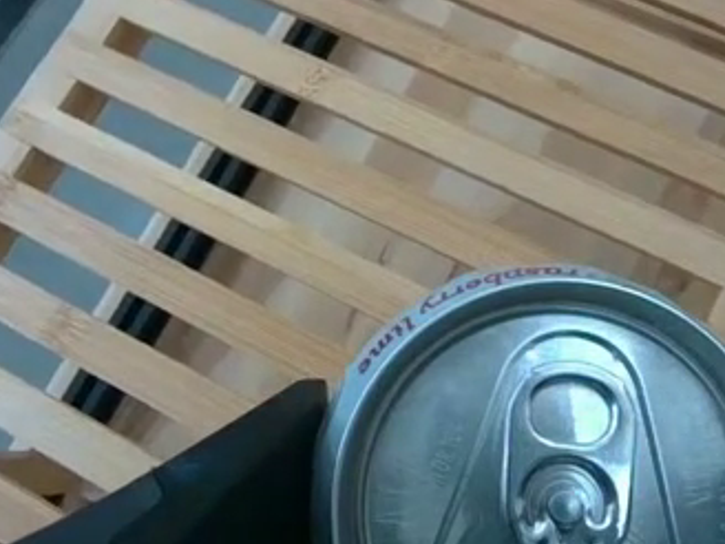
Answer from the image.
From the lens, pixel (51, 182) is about 10 inches away.
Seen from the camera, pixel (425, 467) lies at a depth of 3 inches.
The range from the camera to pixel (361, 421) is 3 inches.
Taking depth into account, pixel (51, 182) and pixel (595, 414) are 9 inches apart.
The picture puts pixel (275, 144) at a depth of 9 inches.
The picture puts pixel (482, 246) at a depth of 8 inches.
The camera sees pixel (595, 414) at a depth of 3 inches.
